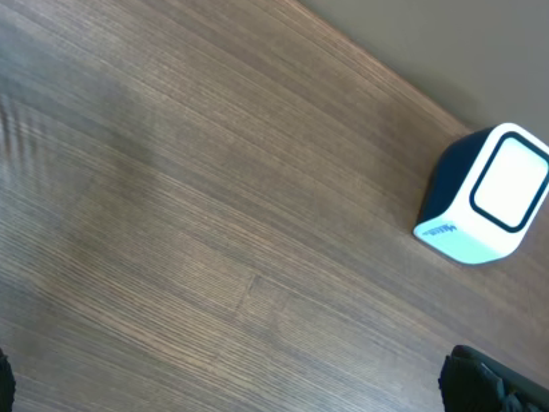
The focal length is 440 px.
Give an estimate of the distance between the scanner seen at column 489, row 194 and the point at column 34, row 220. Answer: 40.5 centimeters
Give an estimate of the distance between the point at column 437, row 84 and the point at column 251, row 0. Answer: 22.7 centimeters
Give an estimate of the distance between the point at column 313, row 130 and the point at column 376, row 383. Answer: 25.4 centimeters
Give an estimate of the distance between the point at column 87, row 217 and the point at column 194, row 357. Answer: 14.6 centimeters
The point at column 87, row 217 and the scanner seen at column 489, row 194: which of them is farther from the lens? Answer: The scanner seen at column 489, row 194
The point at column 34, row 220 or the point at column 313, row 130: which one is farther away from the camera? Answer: The point at column 313, row 130
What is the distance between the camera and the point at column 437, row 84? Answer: 51.1 centimeters
